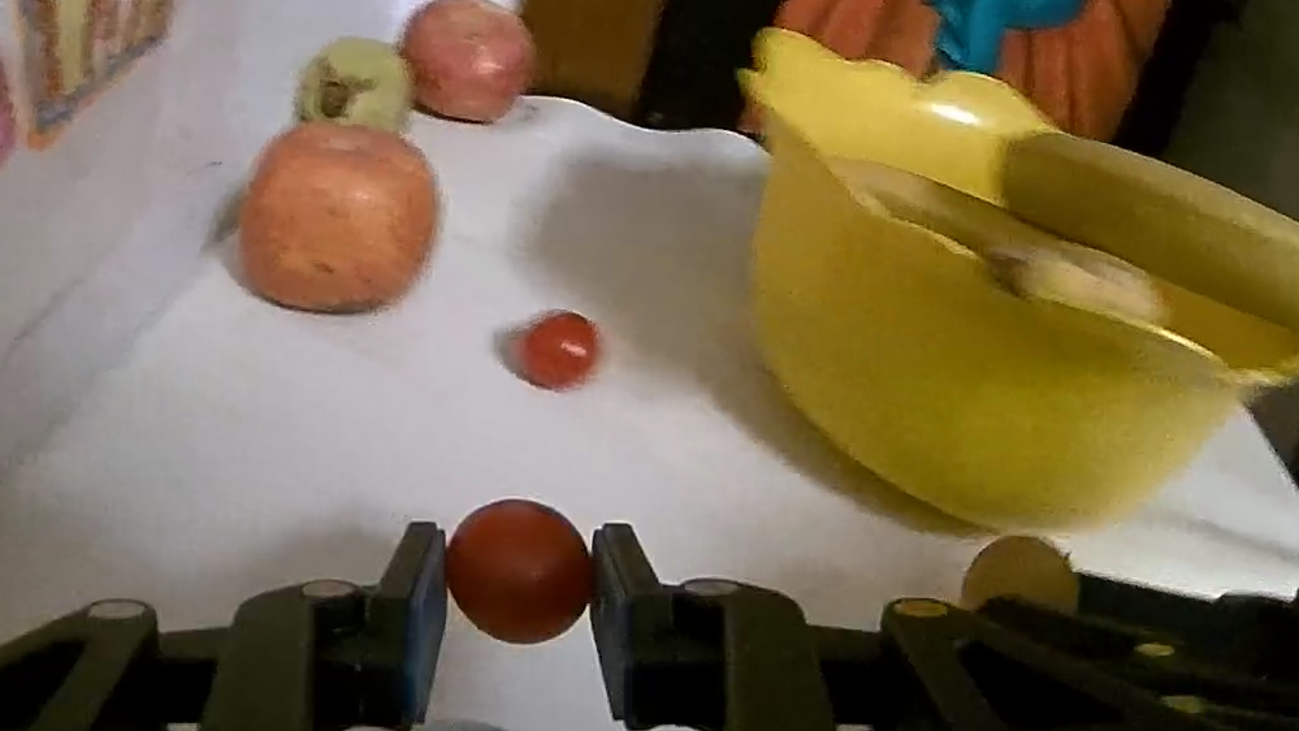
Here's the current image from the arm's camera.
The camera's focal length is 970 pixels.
To place the apple at the loose cherry tomato @ [558, 350], the robot would have to move it horizontally to the right in the image.
The vertical direction in the picture that takes the apple to the loose cherry tomato @ [558, 350] is down.
the depth move for the small green fruit @ [356, 87] to reach the red tomato @ [519, 571], relative to the camera, is closer
In this photo, the way the loose cherry tomato @ [558, 350] must go, left or right, to reach the small green fruit @ [356, 87] is left.
The red tomato @ [519, 571] is the target; the vertical direction the apple needs to travel in the image is down.
Looking at the image, the apple is positioned relative to the small green fruit @ [356, 87] in this vertical direction: down.
the red tomato @ [519, 571] is the destination; in depth from the camera, the loose cherry tomato @ [558, 350] goes closer
